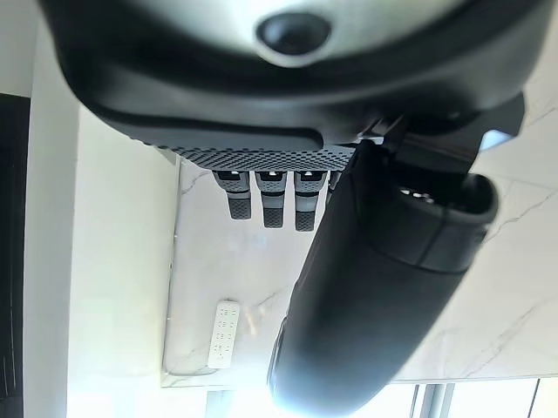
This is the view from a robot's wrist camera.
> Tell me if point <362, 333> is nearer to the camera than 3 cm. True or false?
False.
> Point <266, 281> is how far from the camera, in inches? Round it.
31 in.
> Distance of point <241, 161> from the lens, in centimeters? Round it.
11 cm.
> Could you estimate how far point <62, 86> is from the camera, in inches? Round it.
8 in.
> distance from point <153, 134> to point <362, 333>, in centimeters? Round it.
7 cm.
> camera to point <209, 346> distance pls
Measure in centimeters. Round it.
76 cm.
